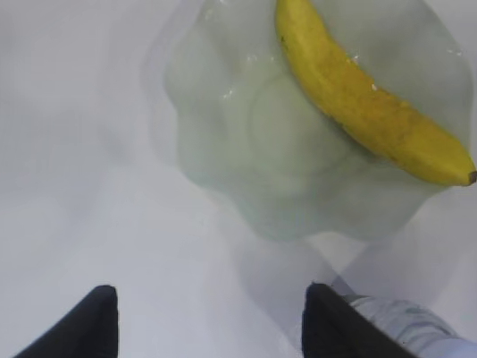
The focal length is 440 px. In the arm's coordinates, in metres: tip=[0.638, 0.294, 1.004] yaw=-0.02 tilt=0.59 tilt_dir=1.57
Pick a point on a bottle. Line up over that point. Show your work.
Bottle: pixel (446, 344)
Where the gripper would land: (208, 304)
Gap right in the image ≈ 0.093 m
Gap up in the image ≈ -0.011 m
Image right, in the arm's axes = (cos(yaw), sin(yaw)) = (cos(-0.02), sin(-0.02)) = (1.000, -0.020)
Image up, in the arm's axes = (-sin(yaw), cos(yaw)) = (0.020, 1.000)
Move = gap right × image right + gap up × image up = 0.093 × (1.000, -0.020) + (-0.011) × (0.020, 1.000) = (0.093, -0.013) m
New position = tip + move = (0.638, 0.294) + (0.093, -0.013) = (0.731, 0.281) m
Length of the move = √(0.093² + (-0.013)²) = 0.094 m
Lined up before the move (within 0.02 m)? 0.094 ≥ 0.02, so no
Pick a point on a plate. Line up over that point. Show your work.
Plate: pixel (255, 143)
Where the gripper would land: (208, 304)
Gap right in the image ≈ 0.036 m
Gap up in the image ≈ 0.128 m
Image right, in the arm's axes = (cos(yaw), sin(yaw)) = (cos(-0.02), sin(-0.02)) = (1.000, -0.020)
Image up, in the arm's axes = (-sin(yaw), cos(yaw)) = (0.020, 1.000)
Move = gap right × image right + gap up × image up = 0.036 × (1.000, -0.020) + 0.128 × (0.020, 1.000) = (0.039, 0.127) m
New position = tip + move = (0.638, 0.294) + (0.039, 0.127) = (0.677, 0.421) m
Length of the move = √(0.039² + 0.127²) = 0.133 m
Lined up before the move (within 0.02 m)? 0.133 ≥ 0.02, so no
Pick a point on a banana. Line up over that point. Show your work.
Banana: pixel (382, 121)
Where the gripper would land: (208, 304)
Gap right in the image ≈ 0.123 m
Gap up in the image ≈ 0.130 m
Image right, in the arm's axes = (cos(yaw), sin(yaw)) = (cos(-0.02), sin(-0.02)) = (1.000, -0.020)
Image up, in the arm's axes = (-sin(yaw), cos(yaw)) = (0.020, 1.000)
Move = gap right × image right + gap up × image up = 0.123 × (1.000, -0.020) + 0.130 × (0.020, 1.000) = (0.126, 0.128) m
New position = tip + move = (0.638, 0.294) + (0.126, 0.128) = (0.764, 0.422) m
Length of the move = √(0.126² + 0.128²) = 0.180 m
Lined up before the move (within 0.02 m)? 0.180 ≥ 0.02, so no
